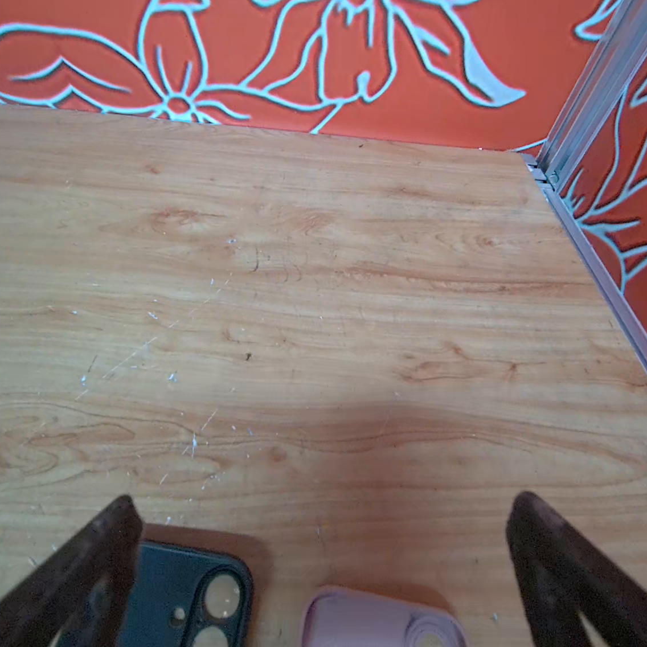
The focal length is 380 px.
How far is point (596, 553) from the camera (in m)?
0.074
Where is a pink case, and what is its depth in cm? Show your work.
Location: (347, 617)
Edge pixels: (304, 616), (450, 616)
Size in pixels = 450 - 304 = 146 px
Real size: about 6.7 cm
Distance = focal length * real size / size in pixels = 380 * 6.7 / 146 = 17.4 cm
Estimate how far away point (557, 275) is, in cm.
32.6
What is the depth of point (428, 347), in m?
0.269
